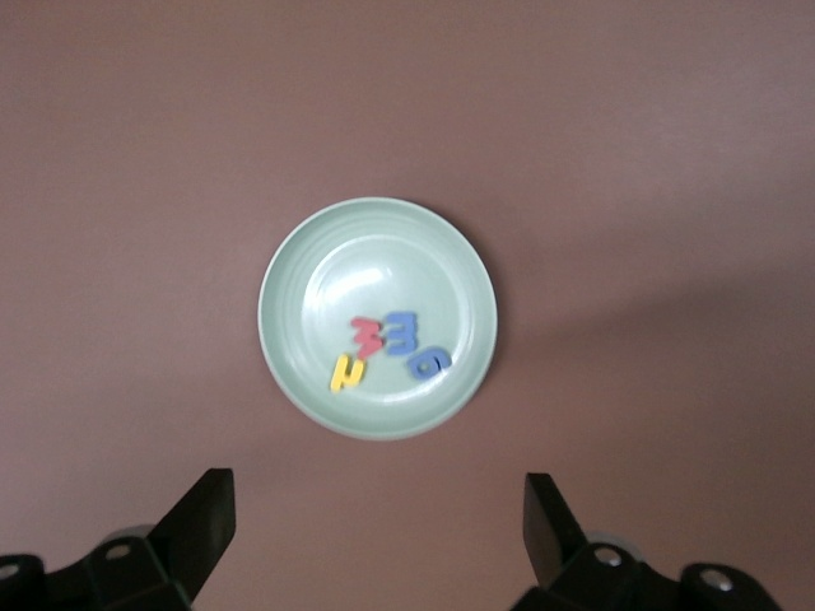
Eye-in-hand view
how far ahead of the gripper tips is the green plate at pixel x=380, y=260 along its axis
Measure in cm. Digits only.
26.5
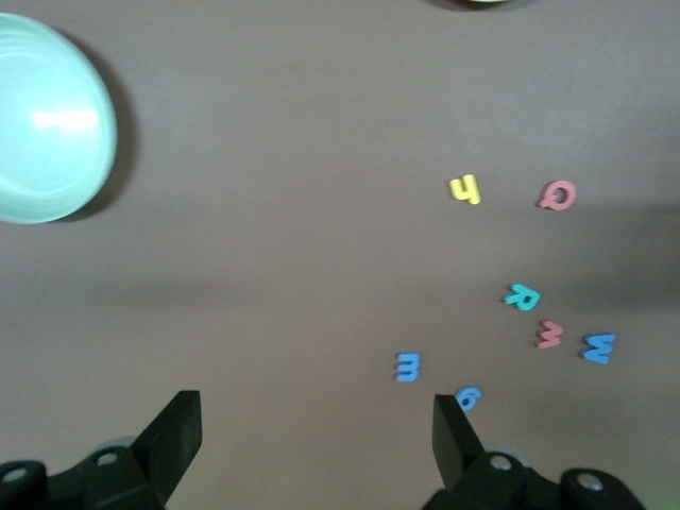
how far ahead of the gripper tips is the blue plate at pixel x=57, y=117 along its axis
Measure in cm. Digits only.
27.8
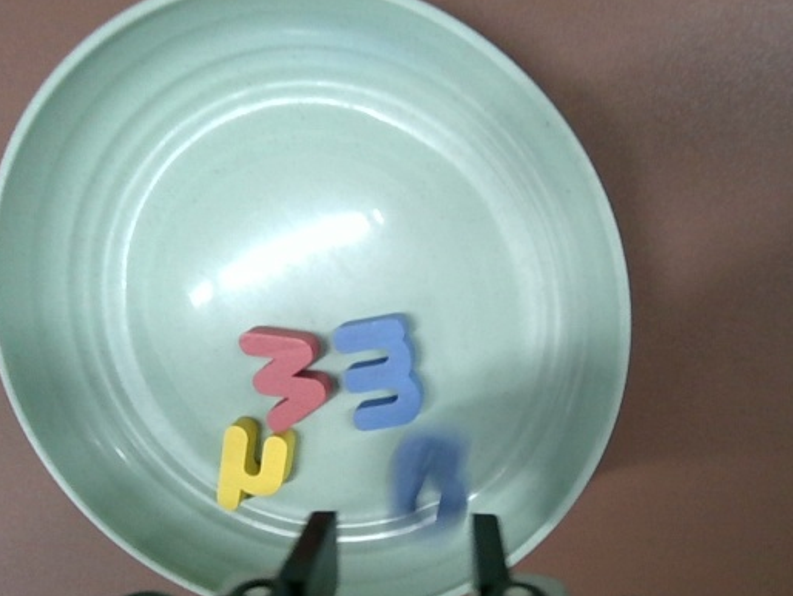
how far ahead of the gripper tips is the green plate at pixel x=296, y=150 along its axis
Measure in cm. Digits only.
3.4
